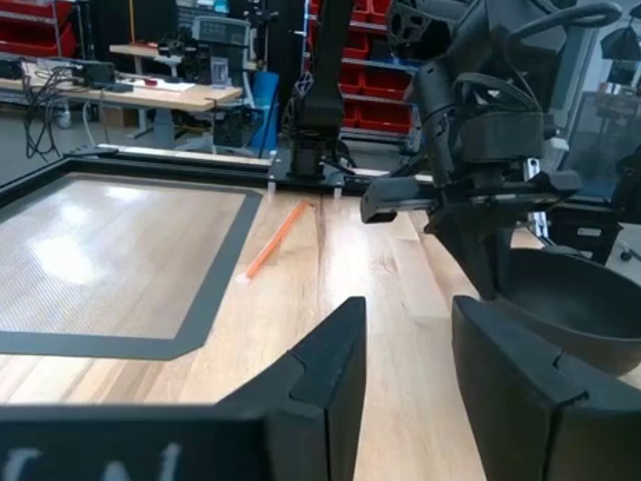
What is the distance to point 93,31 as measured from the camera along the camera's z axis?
397.1cm

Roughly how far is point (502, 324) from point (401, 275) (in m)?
0.438

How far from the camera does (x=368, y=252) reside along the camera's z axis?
0.565 metres

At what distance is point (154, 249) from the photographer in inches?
20.62

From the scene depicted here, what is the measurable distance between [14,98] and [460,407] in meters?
2.382

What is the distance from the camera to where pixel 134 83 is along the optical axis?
2.274 m

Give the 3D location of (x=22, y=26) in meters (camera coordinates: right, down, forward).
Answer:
(-2.483, -1.794, 4.037)

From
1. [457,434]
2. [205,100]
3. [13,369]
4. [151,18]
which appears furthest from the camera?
[151,18]

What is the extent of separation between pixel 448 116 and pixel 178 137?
281.2 centimetres

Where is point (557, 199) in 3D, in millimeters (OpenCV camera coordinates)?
(199, -34, 356)

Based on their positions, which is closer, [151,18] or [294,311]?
[294,311]

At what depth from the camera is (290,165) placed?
77.1 cm

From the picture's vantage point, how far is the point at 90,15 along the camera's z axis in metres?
3.936

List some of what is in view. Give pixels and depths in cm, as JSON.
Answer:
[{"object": "thin orange stick", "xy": [275, 241], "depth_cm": 56.4}, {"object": "bowl", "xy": [589, 314], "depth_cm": 38.1}, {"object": "mat", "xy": [78, 259], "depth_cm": 49.1}]

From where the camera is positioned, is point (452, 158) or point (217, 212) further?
point (217, 212)

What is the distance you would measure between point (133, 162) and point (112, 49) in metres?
3.514

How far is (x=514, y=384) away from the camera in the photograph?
6.8 centimetres

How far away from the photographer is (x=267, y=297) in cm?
44.7
